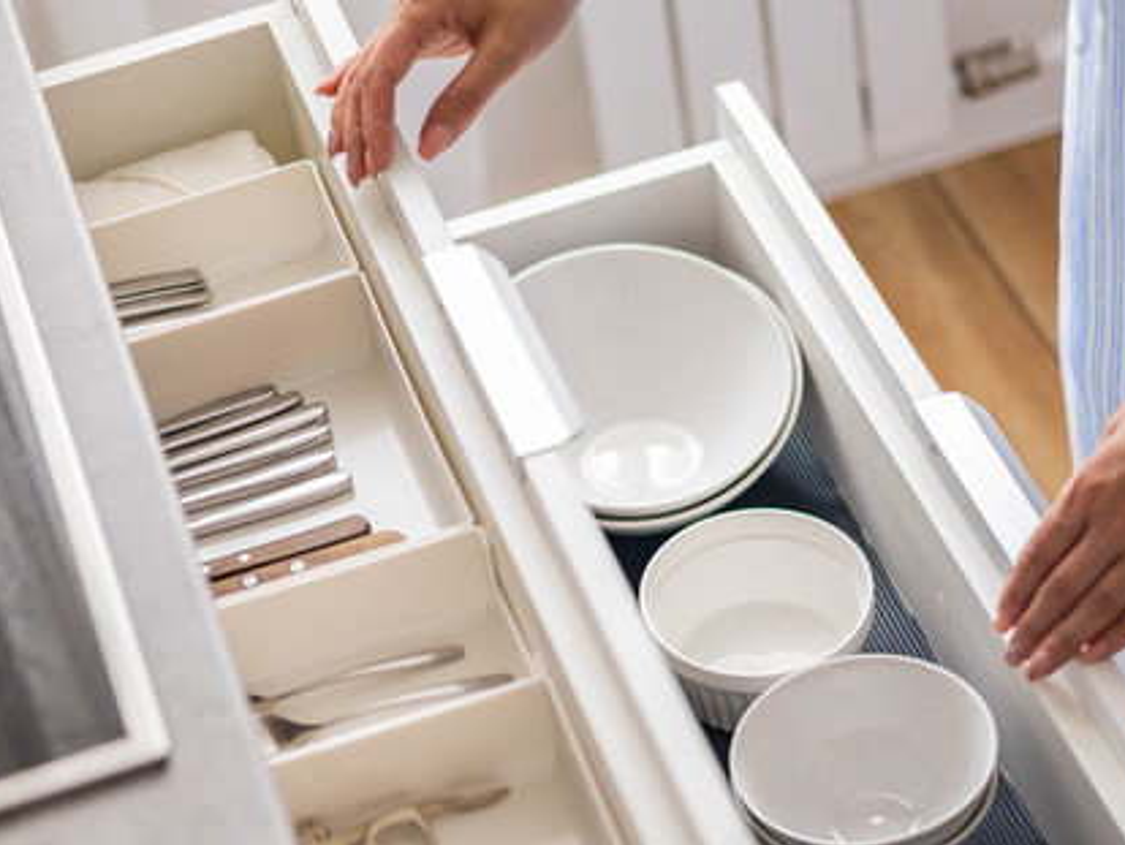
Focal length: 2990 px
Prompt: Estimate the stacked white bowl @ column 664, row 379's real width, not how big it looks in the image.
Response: 0.19 m.

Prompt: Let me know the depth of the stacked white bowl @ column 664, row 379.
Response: 2.00 m.

